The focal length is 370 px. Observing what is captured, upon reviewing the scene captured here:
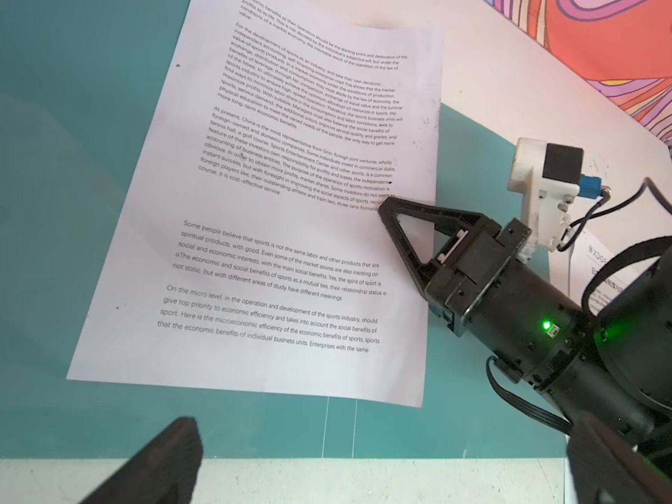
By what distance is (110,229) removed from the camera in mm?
224

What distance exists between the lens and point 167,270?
0.23 metres

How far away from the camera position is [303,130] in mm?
294

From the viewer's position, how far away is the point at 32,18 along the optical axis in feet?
0.75

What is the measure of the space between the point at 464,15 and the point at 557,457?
474mm

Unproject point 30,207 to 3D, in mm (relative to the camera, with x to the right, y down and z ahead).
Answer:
(-157, -23, 210)

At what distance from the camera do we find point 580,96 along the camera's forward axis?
53.7 cm

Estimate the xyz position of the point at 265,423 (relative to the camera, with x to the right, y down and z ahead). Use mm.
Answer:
(-41, 96, 237)

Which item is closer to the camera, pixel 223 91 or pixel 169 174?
pixel 169 174

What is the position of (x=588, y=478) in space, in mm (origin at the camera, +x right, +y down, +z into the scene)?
(59, 49, 83)

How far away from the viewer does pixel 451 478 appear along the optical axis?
28.4 centimetres

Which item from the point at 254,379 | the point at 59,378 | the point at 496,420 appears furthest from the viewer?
the point at 496,420

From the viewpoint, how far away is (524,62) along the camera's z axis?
1.571ft

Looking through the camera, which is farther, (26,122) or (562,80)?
(562,80)

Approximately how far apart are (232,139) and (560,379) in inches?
9.97

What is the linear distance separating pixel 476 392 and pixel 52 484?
0.28 meters

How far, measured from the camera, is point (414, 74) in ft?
1.21

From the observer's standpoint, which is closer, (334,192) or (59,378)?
(59,378)

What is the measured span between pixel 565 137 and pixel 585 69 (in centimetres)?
19.7

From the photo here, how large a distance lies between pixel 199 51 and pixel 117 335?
184mm

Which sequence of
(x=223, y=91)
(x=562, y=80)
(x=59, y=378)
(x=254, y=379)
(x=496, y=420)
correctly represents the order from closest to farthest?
1. (x=59, y=378)
2. (x=254, y=379)
3. (x=223, y=91)
4. (x=496, y=420)
5. (x=562, y=80)

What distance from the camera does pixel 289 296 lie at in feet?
0.85

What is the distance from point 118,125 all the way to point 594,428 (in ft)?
0.88
